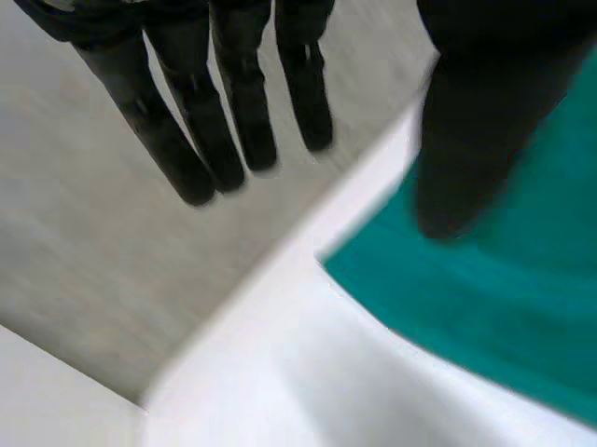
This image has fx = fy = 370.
Query: Which of the spot at pixel (x=368, y=93) and the spot at pixel (x=85, y=267) is the camera farther from?
Result: spot at pixel (x=368, y=93)
Query: The spot at pixel (x=284, y=171) is less than 30 centimeters from camera, true?
Result: No.
Query: Using depth, how far is the spot at pixel (x=253, y=370) from the spot at pixel (x=24, y=335), in centimetres? Number only.
Result: 38.0
Query: Compute the depth of the spot at pixel (x=24, y=335) in camera coordinates. [centimetres] Number only.
Result: 57.0
Query: the depth at the spot at pixel (x=279, y=273), in centimetres? Number only.
Result: 63.3
